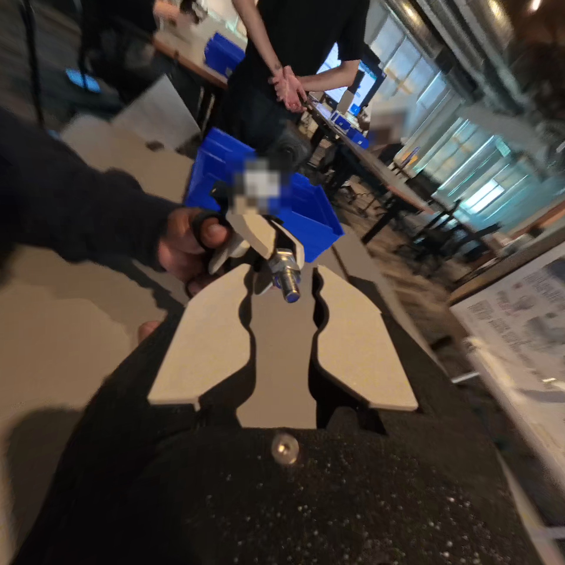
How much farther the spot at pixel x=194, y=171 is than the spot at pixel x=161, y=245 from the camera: 0.19 metres.
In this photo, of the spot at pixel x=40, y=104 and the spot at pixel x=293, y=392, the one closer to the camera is the spot at pixel x=293, y=392.
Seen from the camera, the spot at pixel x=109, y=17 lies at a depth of 1.29 metres.
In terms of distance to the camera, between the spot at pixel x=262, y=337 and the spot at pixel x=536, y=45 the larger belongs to the spot at pixel x=536, y=45.
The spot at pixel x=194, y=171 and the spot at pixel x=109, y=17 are 1.70 metres apart.
